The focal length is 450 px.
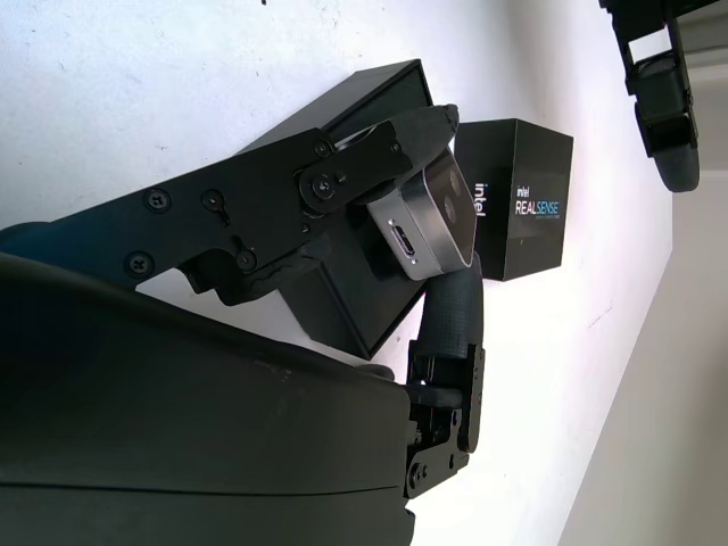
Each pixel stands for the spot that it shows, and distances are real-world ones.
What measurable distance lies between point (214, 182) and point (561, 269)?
383 millimetres

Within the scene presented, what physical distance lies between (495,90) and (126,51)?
0.737 ft

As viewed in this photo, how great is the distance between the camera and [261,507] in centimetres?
6.7

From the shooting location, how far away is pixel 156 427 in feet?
0.182

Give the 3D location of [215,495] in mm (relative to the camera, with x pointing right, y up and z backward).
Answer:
(-22, -31, -61)

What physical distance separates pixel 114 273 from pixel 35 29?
4.42 inches

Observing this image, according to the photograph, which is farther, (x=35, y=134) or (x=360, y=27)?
(x=360, y=27)

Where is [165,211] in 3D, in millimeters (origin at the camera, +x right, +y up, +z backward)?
(-32, 10, -69)

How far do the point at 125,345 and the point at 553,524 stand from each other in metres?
0.543

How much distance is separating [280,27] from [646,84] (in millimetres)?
199

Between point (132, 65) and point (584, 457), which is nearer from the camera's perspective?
point (132, 65)

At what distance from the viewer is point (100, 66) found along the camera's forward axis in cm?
14.0

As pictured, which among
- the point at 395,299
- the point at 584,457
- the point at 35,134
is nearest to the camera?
the point at 35,134

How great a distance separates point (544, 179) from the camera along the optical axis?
0.270m

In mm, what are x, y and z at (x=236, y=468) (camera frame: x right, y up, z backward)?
(-20, -28, -64)

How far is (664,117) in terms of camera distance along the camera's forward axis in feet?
0.823

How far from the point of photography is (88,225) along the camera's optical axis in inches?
2.43

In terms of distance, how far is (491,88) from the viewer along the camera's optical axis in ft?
0.956

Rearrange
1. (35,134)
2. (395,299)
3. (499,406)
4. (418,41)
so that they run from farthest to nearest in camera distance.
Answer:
(499,406), (418,41), (395,299), (35,134)

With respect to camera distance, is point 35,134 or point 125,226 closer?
point 125,226

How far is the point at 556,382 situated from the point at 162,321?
431mm

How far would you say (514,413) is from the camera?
366 mm

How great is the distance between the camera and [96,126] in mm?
141
